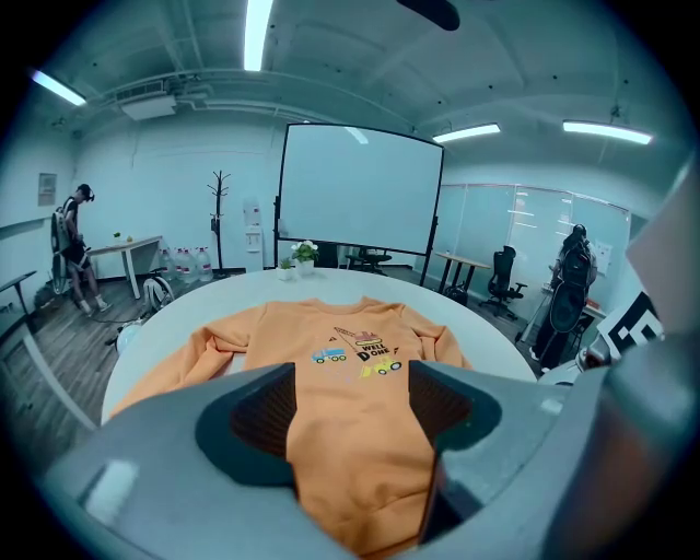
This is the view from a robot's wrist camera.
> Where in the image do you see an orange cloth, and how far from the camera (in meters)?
<351, 361>, 0.274m
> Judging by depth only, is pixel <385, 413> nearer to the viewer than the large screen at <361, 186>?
yes
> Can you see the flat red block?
no
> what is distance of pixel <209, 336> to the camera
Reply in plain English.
Depth: 0.225m.
